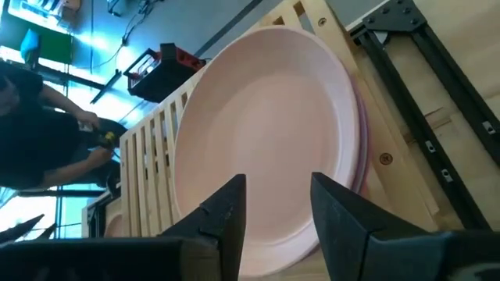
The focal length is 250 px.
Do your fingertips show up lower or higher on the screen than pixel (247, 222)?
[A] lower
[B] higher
[B]

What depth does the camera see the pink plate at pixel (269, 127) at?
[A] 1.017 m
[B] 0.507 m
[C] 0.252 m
[C]

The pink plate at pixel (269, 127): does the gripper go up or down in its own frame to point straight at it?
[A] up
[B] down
[B]

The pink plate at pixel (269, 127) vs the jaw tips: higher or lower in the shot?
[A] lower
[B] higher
[B]

